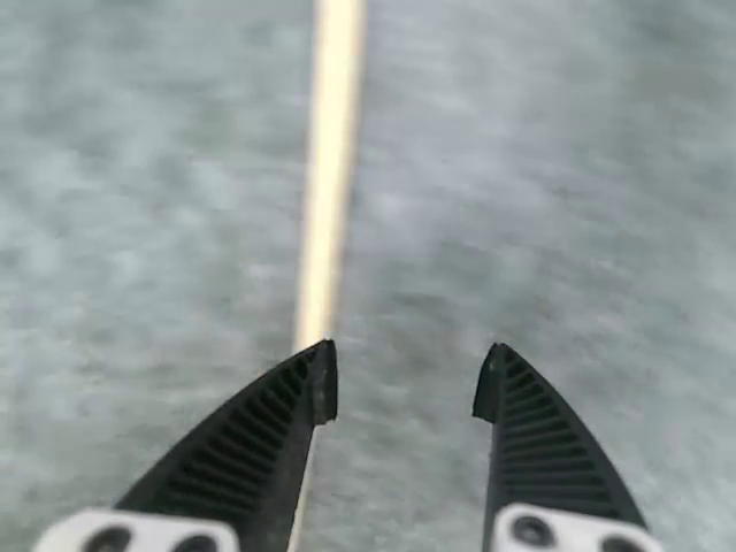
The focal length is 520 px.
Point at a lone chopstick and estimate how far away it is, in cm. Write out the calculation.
Pixel: (328, 173)
Endpoints: (309, 174), (349, 176)
Apparent span = √((349 - 309)² + (176 - 174)²) = 40 px
Physical span ≈ 1.0 cm
Distance from the camera = focal length · physical span / apparent span = 520 · 1.0 / 40 = 13.0 cm
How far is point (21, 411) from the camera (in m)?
0.152
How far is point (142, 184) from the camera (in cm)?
13.0
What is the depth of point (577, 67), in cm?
12.6
